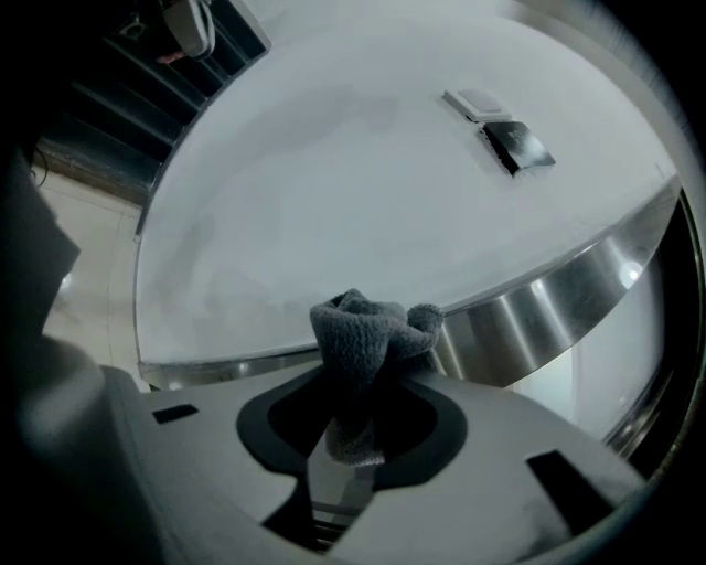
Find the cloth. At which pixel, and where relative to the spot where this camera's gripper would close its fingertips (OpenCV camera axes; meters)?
(371,337), offset (0.015, -0.025, -0.032)

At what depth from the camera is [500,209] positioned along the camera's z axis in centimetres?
12.7

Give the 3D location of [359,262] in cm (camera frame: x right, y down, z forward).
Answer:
(0.5, -1.4, 15.9)

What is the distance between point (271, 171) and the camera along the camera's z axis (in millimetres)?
218

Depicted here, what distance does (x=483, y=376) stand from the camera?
93 millimetres

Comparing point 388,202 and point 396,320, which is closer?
point 396,320

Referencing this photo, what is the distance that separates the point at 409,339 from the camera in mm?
81

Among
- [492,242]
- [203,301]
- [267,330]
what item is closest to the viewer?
[492,242]

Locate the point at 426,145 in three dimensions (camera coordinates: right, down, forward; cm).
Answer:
(8.7, -15.7, 15.8)

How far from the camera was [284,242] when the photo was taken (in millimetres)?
188

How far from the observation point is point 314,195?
0.611 ft

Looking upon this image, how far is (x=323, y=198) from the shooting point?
0.599 ft

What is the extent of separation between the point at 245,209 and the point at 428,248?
0.860 ft

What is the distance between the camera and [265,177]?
0.22 metres

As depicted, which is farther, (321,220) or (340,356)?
(321,220)

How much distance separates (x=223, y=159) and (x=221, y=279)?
318 mm

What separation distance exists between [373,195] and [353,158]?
0.07 metres

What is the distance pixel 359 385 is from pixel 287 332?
4.71 inches
